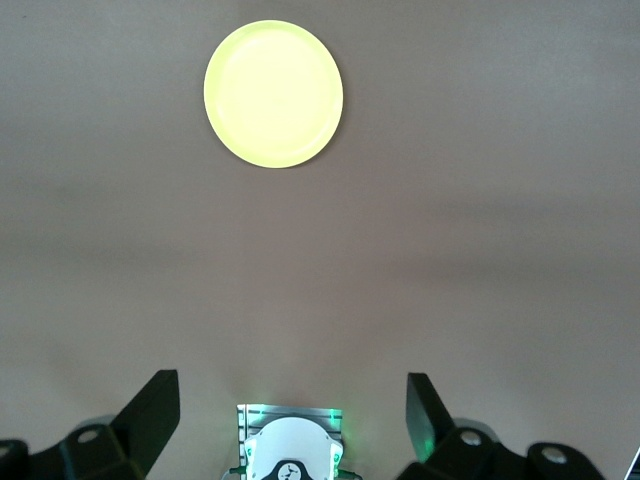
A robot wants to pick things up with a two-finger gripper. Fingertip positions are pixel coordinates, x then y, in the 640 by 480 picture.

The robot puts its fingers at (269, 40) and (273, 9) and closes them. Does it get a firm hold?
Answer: Yes

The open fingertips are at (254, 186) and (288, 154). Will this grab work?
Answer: No

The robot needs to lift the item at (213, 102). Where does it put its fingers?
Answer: [[227, 166], [262, 134]]

